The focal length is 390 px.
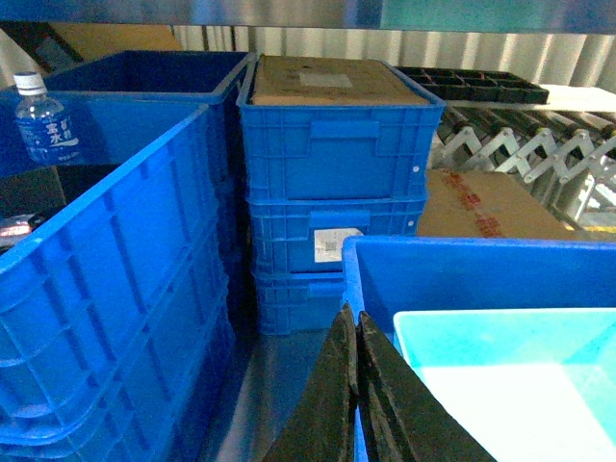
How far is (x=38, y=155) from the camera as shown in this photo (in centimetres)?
53.2

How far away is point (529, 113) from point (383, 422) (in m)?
1.33

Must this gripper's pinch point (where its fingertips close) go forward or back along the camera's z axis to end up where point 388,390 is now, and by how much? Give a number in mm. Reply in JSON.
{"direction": "back", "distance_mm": 28}

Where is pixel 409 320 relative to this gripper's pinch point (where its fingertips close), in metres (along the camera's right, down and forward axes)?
(0.107, 0.079, 0.386)

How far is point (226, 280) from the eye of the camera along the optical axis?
27.72 inches

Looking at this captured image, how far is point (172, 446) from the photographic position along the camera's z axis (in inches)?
19.62

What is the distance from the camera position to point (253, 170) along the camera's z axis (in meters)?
0.61

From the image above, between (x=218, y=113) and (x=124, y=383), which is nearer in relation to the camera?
(x=124, y=383)

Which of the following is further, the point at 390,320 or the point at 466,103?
the point at 466,103

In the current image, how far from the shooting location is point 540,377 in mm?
527

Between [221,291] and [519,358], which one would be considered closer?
[519,358]

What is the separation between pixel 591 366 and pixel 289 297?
1.582 feet

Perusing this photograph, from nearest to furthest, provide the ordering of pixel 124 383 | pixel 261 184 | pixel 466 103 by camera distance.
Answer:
pixel 124 383 < pixel 261 184 < pixel 466 103

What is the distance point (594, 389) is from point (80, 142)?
0.80 meters

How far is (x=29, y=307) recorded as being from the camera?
0.858ft

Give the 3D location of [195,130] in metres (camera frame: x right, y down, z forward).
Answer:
(-0.159, -0.145, 0.519)

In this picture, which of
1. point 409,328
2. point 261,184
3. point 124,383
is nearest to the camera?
point 124,383

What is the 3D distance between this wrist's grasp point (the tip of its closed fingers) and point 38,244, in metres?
0.25

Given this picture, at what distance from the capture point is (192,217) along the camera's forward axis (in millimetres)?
534

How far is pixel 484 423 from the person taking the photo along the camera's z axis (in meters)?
0.47

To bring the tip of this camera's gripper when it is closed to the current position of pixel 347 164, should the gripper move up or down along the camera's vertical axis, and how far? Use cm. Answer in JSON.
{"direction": "up", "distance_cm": 14.2}

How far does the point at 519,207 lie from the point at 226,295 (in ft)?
2.33

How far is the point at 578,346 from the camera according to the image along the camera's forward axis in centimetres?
52.7

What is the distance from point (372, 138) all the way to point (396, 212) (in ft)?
0.46

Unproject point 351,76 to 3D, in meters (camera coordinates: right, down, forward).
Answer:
(0.070, -0.320, 0.767)

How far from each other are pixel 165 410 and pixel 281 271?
0.31m

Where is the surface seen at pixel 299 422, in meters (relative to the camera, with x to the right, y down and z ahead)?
(-0.003, 0.031, 0.066)
